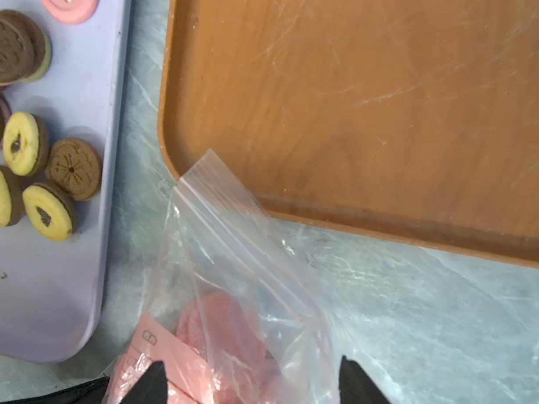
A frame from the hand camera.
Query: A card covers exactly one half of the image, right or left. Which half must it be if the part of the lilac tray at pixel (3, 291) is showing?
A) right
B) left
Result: A) right
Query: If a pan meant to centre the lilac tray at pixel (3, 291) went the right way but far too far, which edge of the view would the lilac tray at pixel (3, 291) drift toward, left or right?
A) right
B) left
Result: A) right
